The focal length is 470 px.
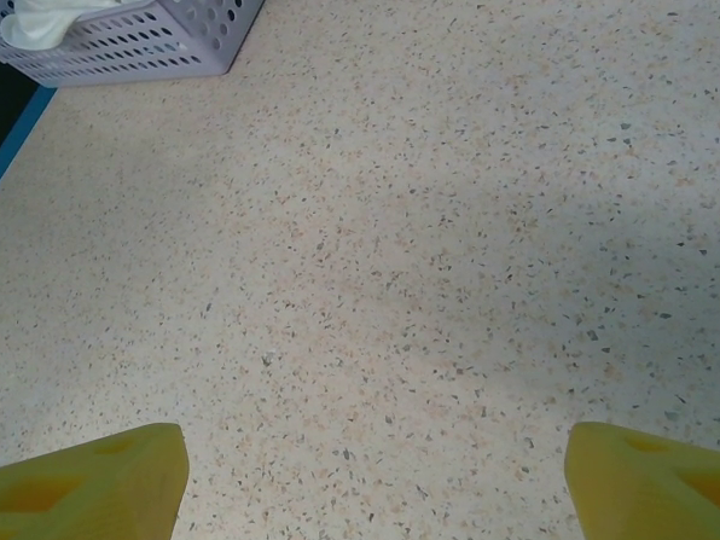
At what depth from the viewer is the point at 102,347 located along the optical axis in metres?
0.337

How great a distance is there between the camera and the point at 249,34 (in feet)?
1.342

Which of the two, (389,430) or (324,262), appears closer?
(389,430)

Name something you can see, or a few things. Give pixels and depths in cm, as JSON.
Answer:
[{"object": "basket", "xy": [150, 42], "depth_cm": 38.7}, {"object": "speckled tabletop", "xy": [402, 218], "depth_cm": 26.2}]

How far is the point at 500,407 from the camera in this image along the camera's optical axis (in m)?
0.201

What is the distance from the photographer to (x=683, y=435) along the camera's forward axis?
0.554 feet

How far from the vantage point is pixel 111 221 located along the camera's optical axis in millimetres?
394

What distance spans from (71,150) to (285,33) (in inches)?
10.16

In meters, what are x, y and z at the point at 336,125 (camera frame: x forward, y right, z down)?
(0.315, -0.016, -0.097)

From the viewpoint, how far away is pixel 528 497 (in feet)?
0.602

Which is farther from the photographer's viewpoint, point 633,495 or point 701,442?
point 701,442

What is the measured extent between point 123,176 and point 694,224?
413mm

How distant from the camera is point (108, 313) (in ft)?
1.143

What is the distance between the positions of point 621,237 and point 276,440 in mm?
193

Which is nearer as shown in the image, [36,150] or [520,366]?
[520,366]

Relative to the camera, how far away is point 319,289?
26.9 cm

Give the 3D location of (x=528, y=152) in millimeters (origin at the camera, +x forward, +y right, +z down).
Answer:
(242, 87, -61)

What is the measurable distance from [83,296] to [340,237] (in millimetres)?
228
